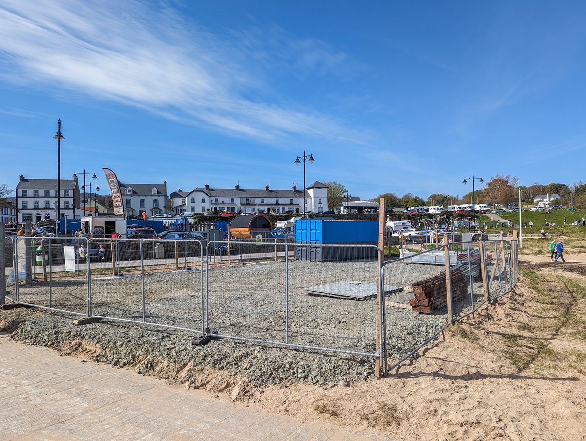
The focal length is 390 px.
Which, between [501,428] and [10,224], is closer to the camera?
[501,428]

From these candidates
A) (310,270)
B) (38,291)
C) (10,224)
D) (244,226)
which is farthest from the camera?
(10,224)

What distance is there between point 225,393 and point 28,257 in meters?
10.1

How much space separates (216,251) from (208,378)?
19528mm

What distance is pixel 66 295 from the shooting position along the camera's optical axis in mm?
11453

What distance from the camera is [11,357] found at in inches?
268

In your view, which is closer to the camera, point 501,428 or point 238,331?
point 501,428

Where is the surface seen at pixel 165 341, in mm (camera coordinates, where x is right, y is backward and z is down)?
(-2281, -6910, 2176)

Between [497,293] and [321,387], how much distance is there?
896 centimetres

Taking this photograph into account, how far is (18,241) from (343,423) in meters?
11.4

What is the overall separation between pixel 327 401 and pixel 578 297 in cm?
1099

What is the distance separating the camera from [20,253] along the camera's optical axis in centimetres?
1181

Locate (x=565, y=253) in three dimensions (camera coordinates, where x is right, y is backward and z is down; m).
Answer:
(19.46, -27.50, 2.39)

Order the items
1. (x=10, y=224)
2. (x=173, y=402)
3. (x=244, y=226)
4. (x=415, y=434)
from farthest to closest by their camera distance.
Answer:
(x=10, y=224)
(x=244, y=226)
(x=173, y=402)
(x=415, y=434)

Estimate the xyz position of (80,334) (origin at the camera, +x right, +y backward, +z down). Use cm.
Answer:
(-418, -760, 225)

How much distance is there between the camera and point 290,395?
5121 mm

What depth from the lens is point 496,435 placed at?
13.6ft

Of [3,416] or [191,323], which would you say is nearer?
[3,416]

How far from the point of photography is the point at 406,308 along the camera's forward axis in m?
9.48

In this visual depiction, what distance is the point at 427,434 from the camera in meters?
4.25

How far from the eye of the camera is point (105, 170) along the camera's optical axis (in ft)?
97.7

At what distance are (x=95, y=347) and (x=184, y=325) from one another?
5.42 ft

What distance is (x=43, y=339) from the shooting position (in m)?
7.61
